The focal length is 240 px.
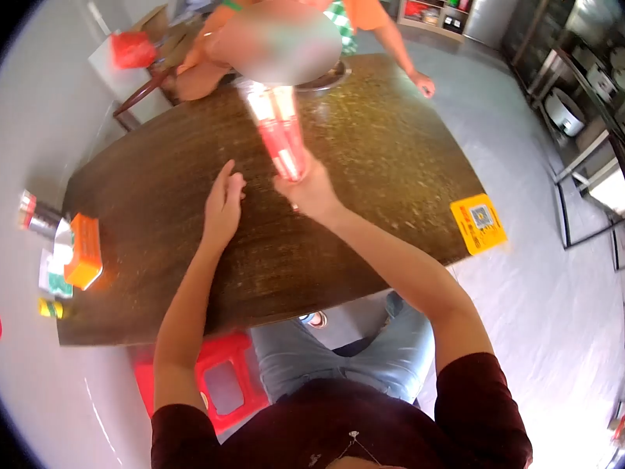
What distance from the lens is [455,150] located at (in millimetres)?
404

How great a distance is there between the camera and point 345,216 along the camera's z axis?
0.328 m

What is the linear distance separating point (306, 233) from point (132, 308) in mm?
379

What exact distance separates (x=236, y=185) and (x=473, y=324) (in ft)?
1.255

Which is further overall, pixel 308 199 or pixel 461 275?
pixel 461 275

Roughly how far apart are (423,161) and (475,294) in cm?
95.3

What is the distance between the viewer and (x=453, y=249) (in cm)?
34.6

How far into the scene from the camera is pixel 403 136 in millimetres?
422

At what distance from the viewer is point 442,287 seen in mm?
262

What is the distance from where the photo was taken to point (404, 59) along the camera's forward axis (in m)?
0.651

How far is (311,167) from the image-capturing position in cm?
32.9

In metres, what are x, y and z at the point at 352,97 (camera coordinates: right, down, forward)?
(0.083, -0.302, 0.460)

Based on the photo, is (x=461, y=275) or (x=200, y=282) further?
(x=461, y=275)

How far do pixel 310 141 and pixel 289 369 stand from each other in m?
0.526

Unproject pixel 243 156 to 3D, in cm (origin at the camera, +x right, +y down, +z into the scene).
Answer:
(-13.7, -15.2, 44.3)

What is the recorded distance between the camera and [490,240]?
1.124 ft

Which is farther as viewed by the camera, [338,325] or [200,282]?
[338,325]

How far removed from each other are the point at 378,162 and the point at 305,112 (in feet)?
0.629

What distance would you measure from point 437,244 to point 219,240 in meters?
0.341

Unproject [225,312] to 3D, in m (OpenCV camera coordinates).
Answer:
(-0.144, 0.127, 0.359)

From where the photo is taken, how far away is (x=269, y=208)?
15.45 inches
